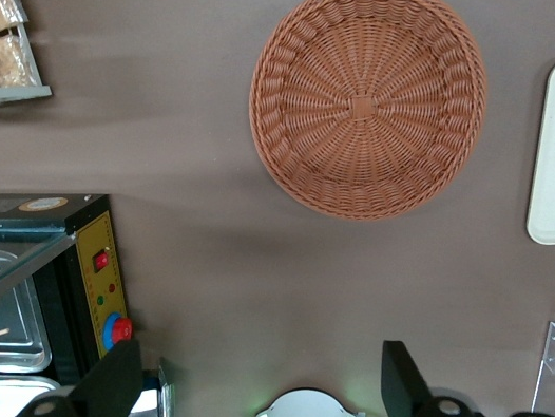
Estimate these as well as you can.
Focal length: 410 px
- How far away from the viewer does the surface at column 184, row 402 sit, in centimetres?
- 75.9 centimetres
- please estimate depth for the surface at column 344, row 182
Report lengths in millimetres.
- 581 millimetres
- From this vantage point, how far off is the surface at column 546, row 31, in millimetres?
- 509 millimetres
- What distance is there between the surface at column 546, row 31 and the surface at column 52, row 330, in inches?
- 30.3 inches
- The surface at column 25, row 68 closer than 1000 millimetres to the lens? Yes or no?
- yes
